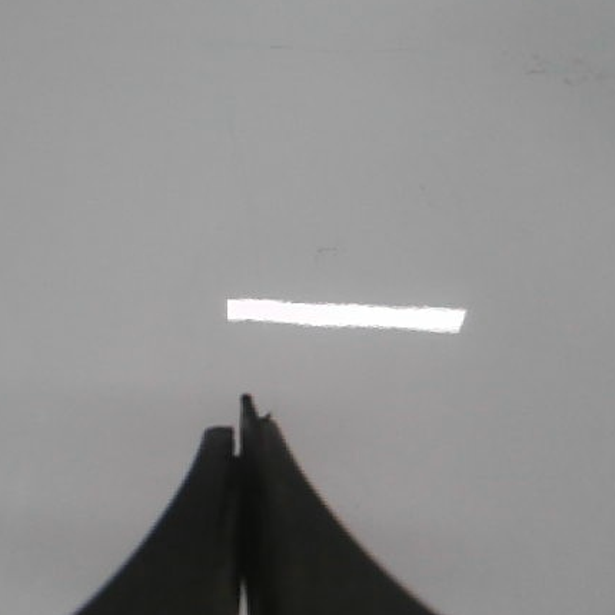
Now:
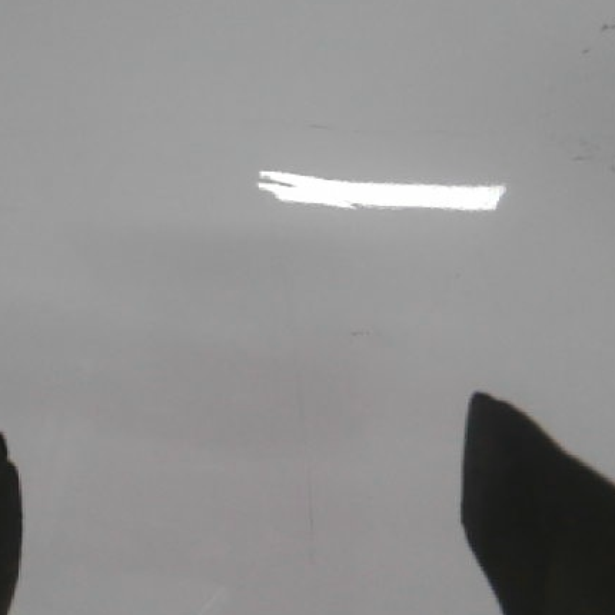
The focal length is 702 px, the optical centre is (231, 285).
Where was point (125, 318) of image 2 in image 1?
[79, 240]
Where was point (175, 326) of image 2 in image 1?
[132, 248]
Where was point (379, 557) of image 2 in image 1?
[354, 492]
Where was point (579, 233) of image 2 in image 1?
[540, 143]
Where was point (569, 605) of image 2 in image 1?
on the gripper
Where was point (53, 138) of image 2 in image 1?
[13, 63]
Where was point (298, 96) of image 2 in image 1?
[258, 20]
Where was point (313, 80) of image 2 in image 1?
[273, 6]
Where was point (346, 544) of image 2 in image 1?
[318, 479]
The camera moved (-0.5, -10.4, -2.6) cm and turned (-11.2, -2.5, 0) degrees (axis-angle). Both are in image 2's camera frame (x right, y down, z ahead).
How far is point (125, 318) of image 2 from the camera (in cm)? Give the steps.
Match in image 1: (79, 240)
Lens distortion: small
With the camera's turn undone = (79, 240) rotated by (11.2, 2.5, 0) degrees = (107, 100)
Parallax in y = 100 - 318 = -218 px
Pixels from centre = 100 - 285 = -185 px
Depth = (focal length · move down - pixels from centre · move ahead) / parallax = (702 · (-10.4) - (-185) · (-2.6)) / (-218) = (-7300.8 - 481) / (-218) = -7781.8 / (-218) = 35.7 cm
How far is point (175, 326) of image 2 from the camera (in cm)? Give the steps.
Match in image 1: (132, 248)
Lens distortion: small
With the camera's turn undone = (132, 248) rotated by (11.2, 2.5, 0) degrees = (161, 108)
Parallax in y = 108 - 326 = -218 px
Pixels from centre = 108 - 285 = -177 px
Depth = (focal length · move down - pixels from centre · move ahead) / parallax = (702 · (-10.4) - (-177) · (-2.6)) / (-218) = (-7300.8 - 460.2) / (-218) = -7761 / (-218) = 35.6 cm
